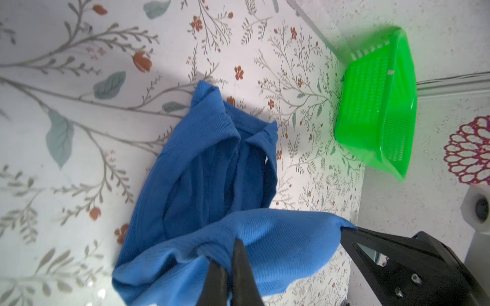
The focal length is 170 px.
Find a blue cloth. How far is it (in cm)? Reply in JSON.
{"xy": [208, 191], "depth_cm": 20.1}
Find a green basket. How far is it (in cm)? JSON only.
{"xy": [375, 126], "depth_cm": 32.5}
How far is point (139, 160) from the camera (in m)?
0.16
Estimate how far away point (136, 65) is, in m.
0.16
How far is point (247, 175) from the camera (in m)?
0.24
